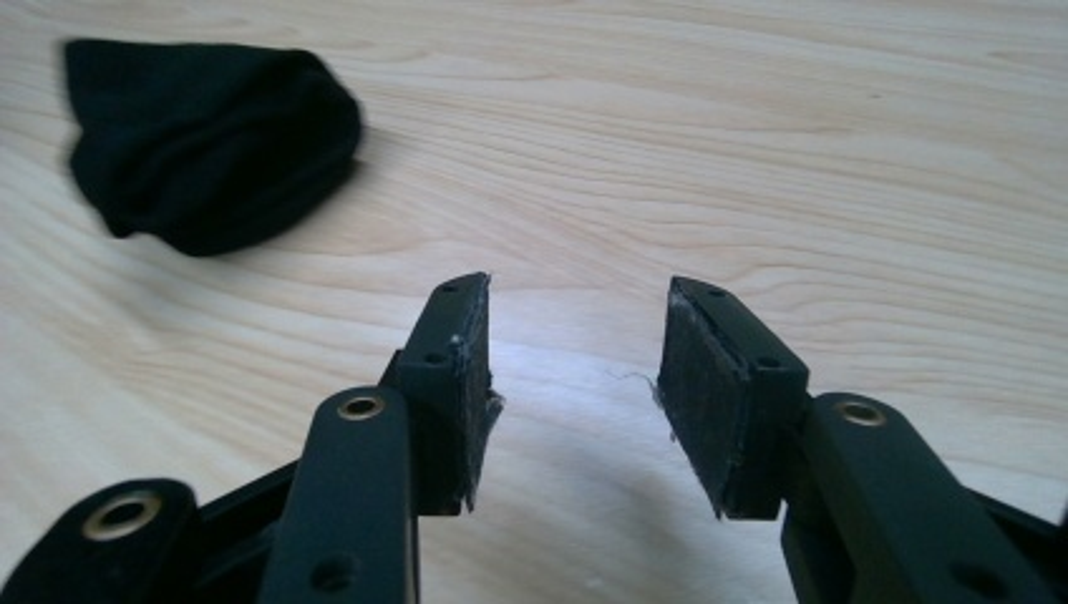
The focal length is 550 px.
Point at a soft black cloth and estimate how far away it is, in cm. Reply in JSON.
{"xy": [220, 122], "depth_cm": 16.3}
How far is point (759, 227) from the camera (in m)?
0.166
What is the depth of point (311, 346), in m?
0.159
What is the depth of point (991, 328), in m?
0.137
